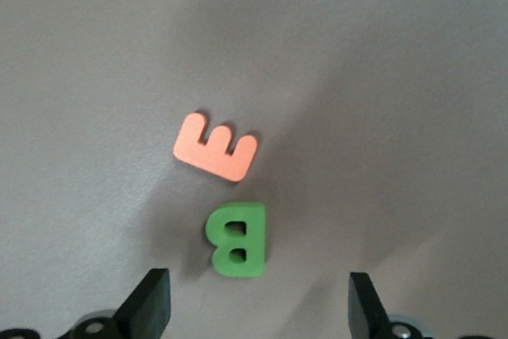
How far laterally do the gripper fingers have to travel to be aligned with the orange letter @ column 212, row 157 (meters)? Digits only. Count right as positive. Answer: -0.019
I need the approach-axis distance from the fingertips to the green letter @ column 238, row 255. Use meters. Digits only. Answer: 0.009
